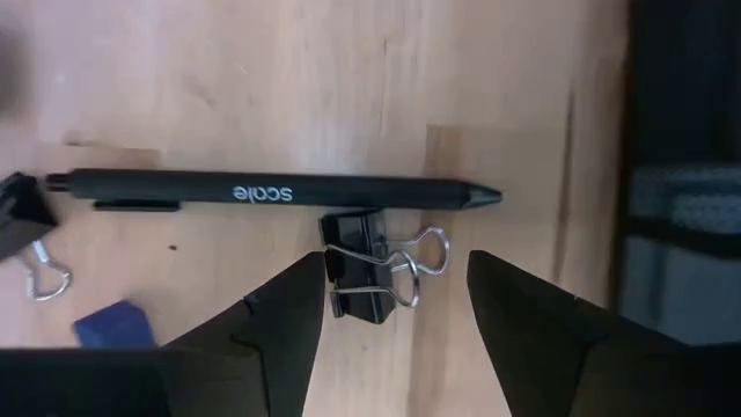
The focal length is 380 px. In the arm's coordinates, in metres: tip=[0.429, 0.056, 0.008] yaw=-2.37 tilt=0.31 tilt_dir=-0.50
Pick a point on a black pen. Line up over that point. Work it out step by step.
Black pen: at (279, 191)
Where the gripper would land: (406, 262)
Error right in the picture ≈ -0.038 m
Error up in the picture ≈ 0.023 m
Picture right, in the arm's axes = (cos(yaw), sin(yaw)) = (cos(-2.37), sin(-2.37)) = (-0.717, -0.697)
Picture up, in the arm's axes = (-sin(yaw), cos(yaw)) = (0.697, -0.717)
Move = error right × picture right + error up × picture up = -0.038 × (-0.717, -0.697) + 0.023 × (0.697, -0.717) = (0.043, 0.010) m
Target = tip + move = (0.429, 0.056) + (0.043, 0.010) = (0.472, 0.066) m
Length of the move = √(0.043² + 0.010²) = 0.044 m
Already lined up (within 0.02 m)? 0.044 ≥ 0.02, so no
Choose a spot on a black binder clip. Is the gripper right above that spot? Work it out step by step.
Black binder clip: at (368, 282)
Where the gripper would land: (406, 262)
Error right in the picture ≈ -0.011 m
Error up in the picture ≈ -0.004 m
Picture right, in the arm's axes = (cos(yaw), sin(yaw)) = (cos(-2.37), sin(-2.37)) = (-0.717, -0.697)
Picture up, in the arm's axes = (-sin(yaw), cos(yaw)) = (0.697, -0.717)
Move = error right × picture right + error up × picture up = -0.011 × (-0.717, -0.697) + (-0.004) × (0.697, -0.717) = (0.005, 0.011) m
Target = tip + move = (0.429, 0.056) + (0.005, 0.011) = (0.434, 0.067) m
Length of the move = √(0.005² + 0.011²) = 0.012 m
Lined up (within 0.02 m)? 0.012 < 0.02, so yes
